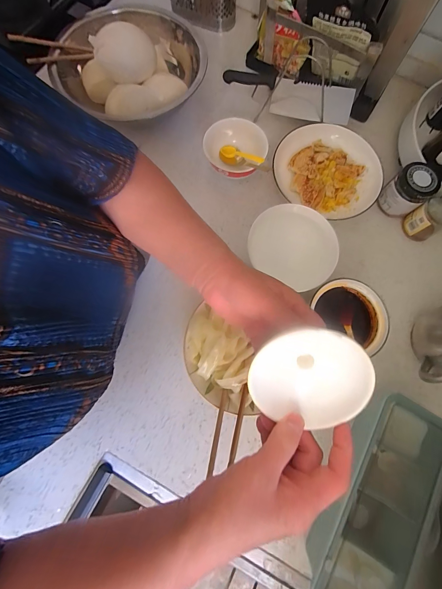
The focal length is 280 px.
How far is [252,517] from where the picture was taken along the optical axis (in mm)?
227

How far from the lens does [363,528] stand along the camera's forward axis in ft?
1.379

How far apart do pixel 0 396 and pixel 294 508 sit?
0.734 feet

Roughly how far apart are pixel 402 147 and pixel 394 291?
1.024 ft

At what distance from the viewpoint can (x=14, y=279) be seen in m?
0.215

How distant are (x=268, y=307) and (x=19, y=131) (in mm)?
232

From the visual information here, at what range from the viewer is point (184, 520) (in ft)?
0.796

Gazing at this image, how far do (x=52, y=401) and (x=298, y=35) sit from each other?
2.143 feet

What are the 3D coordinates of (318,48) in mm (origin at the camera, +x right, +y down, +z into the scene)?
(180, -456, 434)

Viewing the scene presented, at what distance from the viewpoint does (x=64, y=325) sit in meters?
0.270

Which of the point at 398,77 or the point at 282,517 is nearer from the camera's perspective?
the point at 282,517

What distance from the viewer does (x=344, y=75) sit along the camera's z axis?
46.6cm

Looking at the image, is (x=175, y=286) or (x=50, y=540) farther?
(x=175, y=286)

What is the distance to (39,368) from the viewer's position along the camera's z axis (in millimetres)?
253

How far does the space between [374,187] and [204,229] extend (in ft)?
1.251

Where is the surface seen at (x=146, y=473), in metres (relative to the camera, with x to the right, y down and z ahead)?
(-0.101, 0.245, 0.465)

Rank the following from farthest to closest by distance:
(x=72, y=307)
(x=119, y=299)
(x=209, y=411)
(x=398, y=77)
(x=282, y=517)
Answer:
(x=398, y=77)
(x=209, y=411)
(x=119, y=299)
(x=72, y=307)
(x=282, y=517)

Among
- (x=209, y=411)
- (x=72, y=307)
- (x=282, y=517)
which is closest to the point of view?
(x=282, y=517)

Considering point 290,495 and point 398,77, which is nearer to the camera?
point 290,495

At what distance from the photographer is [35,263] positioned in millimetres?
225

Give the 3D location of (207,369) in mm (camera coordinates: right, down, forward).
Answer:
(-14, 96, 418)

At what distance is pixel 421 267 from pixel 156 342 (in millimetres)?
481

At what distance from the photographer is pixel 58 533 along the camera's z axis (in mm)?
299
